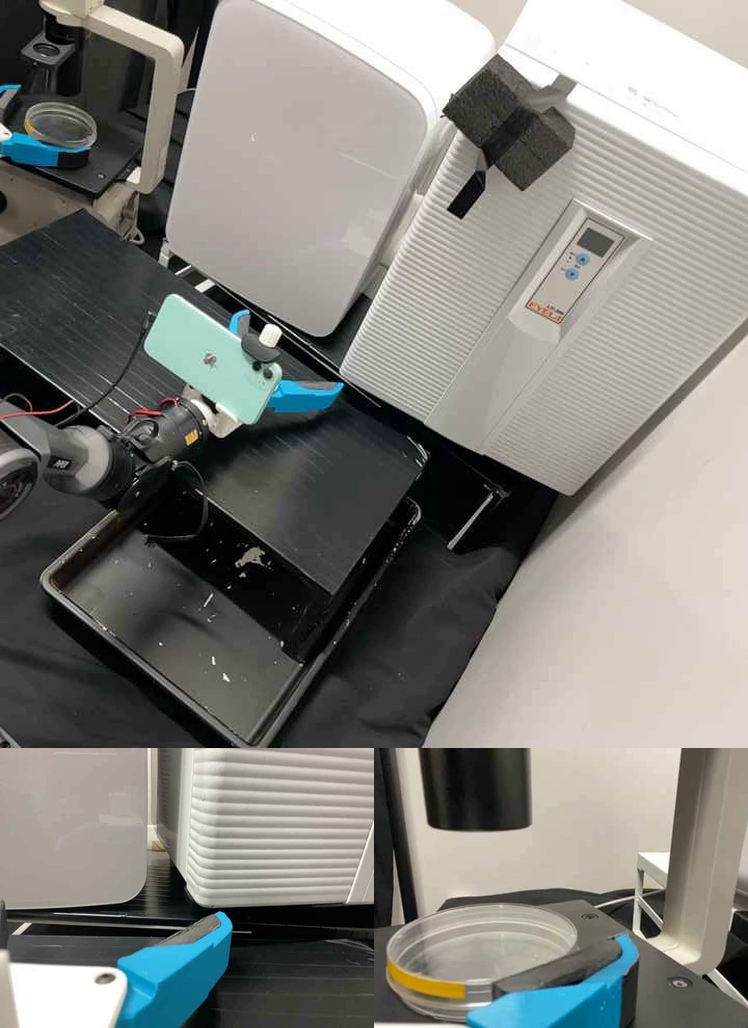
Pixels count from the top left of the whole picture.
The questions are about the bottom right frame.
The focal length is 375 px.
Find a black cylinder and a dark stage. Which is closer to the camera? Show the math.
Black cylinder: pixel (476, 769), depth ≈ 13.5 cm
Dark stage: pixel (679, 1020), depth ≈ 16.6 cm
Depths: 13.5 < 16.6
Closer to the camera: black cylinder
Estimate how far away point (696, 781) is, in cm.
22.2
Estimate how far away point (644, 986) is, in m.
0.191
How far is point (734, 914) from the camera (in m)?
0.388
